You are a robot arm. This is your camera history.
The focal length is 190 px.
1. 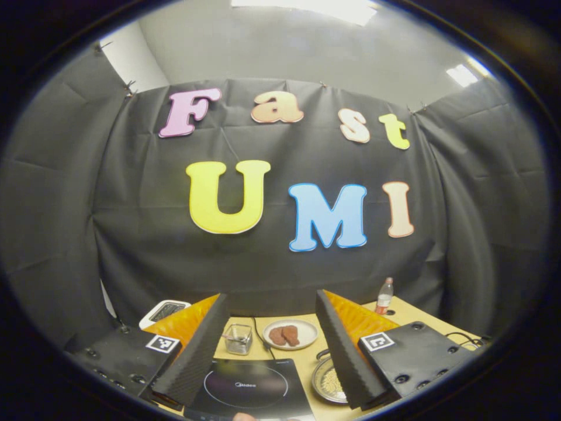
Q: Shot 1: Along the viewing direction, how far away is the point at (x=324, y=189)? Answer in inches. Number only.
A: 31.5
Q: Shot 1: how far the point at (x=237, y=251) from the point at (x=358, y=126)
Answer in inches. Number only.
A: 37.5
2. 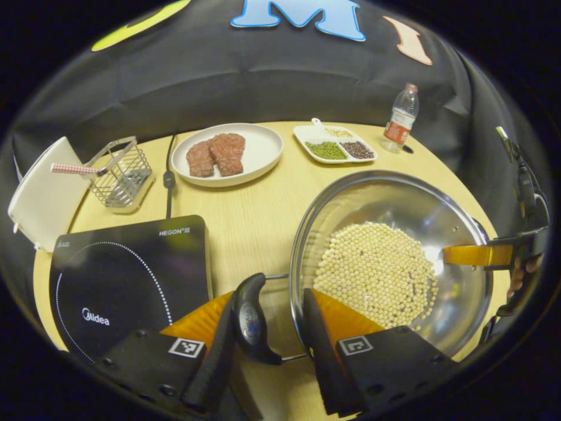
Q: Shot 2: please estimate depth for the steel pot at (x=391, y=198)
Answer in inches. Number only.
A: 8.7
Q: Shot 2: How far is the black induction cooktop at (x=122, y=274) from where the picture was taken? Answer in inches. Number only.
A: 4.9
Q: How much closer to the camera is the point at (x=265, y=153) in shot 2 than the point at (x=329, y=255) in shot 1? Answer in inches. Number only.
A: 17.2
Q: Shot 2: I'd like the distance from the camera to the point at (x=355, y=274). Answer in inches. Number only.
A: 7.4
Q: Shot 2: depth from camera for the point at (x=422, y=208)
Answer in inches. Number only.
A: 8.2
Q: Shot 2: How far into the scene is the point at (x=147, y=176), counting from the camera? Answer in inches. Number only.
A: 10.7
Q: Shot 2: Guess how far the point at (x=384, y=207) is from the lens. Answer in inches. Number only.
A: 8.9
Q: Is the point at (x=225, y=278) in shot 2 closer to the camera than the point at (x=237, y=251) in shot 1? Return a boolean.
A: true
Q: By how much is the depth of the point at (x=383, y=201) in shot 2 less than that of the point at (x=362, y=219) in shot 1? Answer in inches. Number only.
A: 23.3
